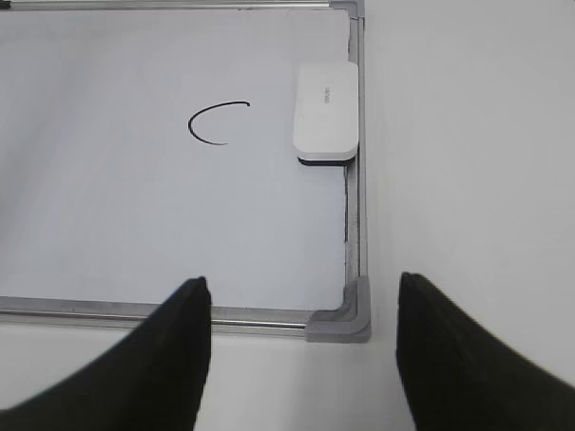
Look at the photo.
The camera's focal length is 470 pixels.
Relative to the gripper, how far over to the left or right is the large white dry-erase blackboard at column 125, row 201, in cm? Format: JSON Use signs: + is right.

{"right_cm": -15.3}

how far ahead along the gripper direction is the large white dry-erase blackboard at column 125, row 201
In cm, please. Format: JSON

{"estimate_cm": 29.2}

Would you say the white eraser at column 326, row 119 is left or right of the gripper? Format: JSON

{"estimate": "right"}

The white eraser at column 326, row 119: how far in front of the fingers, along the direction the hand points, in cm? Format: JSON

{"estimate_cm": 33.4}

